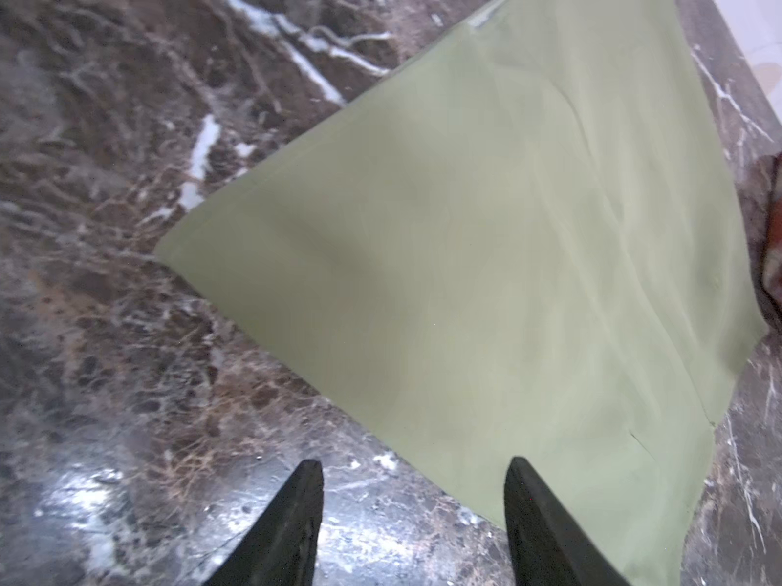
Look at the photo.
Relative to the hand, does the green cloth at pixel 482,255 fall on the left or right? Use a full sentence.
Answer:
From the hand's current position, the green cloth at pixel 482,255 is to the right.
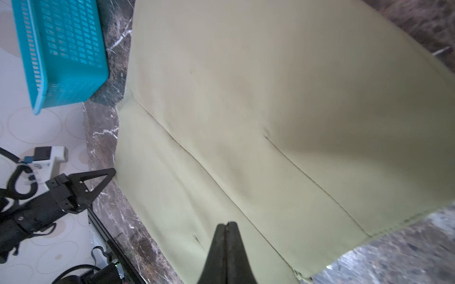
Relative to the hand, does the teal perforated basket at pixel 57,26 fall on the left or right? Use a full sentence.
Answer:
From the hand's current position, the teal perforated basket at pixel 57,26 is to the left.
